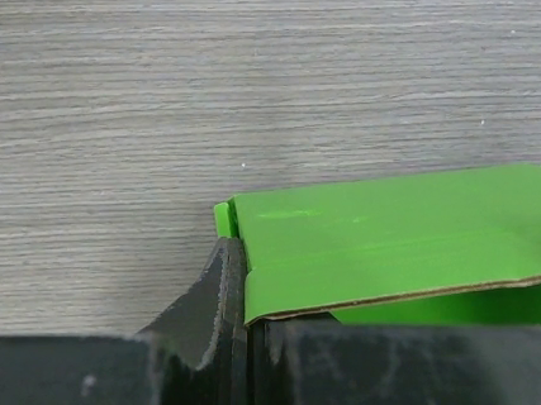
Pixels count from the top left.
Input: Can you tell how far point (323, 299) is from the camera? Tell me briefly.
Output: The camera is separated from point (323, 299) by 9.1 centimetres.
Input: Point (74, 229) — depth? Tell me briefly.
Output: The distance between the lens and point (74, 229) is 19.3 centimetres.
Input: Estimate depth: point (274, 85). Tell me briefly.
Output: The range from the camera to point (274, 85) is 21.3 centimetres.
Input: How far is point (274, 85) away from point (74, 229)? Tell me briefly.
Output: A straight line from point (274, 85) to point (74, 229) would be 10.1 centimetres long.
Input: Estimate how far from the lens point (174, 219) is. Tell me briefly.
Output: The depth of point (174, 219) is 19.7 centimetres.
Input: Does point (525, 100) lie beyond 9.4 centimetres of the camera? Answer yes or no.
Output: yes
